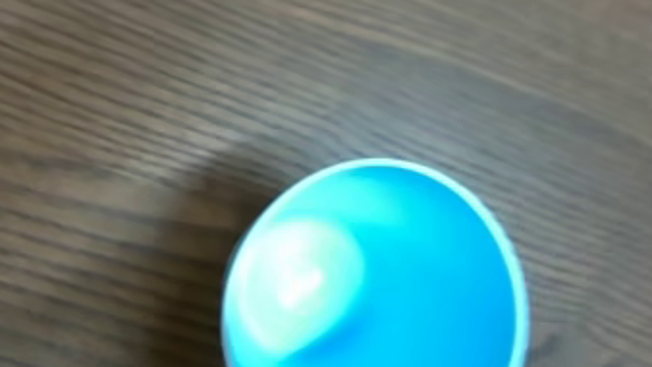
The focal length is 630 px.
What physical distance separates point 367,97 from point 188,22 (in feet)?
0.24

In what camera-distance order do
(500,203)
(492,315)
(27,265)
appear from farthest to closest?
(500,203)
(27,265)
(492,315)

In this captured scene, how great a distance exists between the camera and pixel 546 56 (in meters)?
0.27

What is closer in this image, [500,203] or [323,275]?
[323,275]

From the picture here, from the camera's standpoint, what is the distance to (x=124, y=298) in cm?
21.7

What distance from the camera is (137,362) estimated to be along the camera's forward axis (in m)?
0.22

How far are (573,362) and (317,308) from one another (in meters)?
0.11

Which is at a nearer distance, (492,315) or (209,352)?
(492,315)

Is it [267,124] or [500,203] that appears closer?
[267,124]

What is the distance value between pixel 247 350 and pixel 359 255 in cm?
5.3

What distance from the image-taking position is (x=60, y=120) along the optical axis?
216mm

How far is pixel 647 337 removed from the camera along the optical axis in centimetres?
27.1

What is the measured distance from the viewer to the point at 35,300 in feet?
0.69

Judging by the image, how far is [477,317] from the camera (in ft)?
0.58

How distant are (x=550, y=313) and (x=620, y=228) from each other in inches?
1.89

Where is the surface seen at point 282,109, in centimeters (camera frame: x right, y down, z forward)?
(-1.7, -2.8, 23.7)

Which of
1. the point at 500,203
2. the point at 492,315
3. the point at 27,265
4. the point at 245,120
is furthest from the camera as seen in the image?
the point at 500,203

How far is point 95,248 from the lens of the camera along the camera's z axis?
0.22 meters

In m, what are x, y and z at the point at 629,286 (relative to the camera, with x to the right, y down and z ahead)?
(0.126, 0.043, 0.270)

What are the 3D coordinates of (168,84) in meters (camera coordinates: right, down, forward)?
(-0.058, -0.037, 0.226)

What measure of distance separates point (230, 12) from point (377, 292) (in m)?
0.12

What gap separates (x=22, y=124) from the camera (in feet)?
0.70
